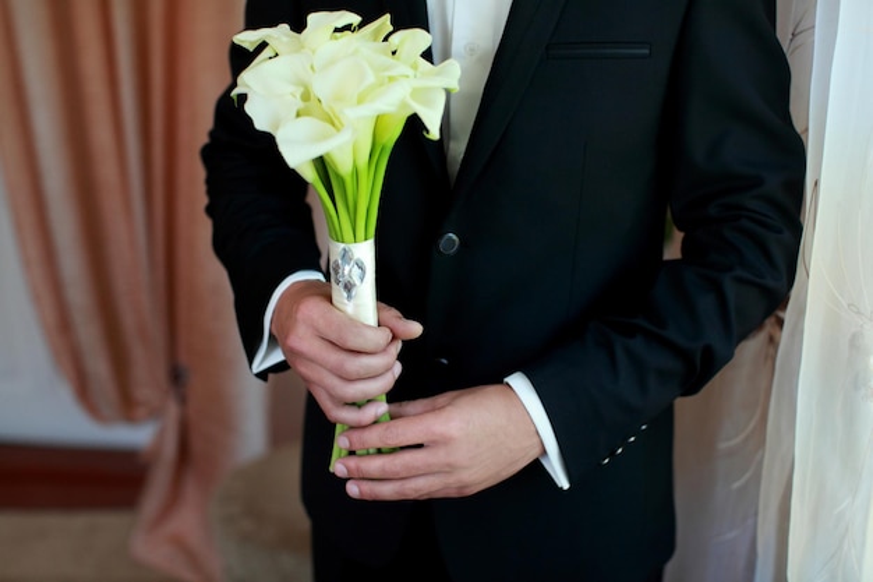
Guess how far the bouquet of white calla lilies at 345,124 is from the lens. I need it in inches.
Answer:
Around 41.2 inches.
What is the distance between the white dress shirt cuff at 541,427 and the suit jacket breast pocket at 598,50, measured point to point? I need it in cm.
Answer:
Around 35.0 centimetres, point to point.
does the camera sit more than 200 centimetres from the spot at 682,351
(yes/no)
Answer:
no
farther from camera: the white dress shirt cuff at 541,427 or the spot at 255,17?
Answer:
The spot at 255,17 is deeper.
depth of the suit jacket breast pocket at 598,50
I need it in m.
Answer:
1.210 metres, roughly.
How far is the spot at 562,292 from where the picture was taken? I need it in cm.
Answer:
127.5 centimetres from the camera.
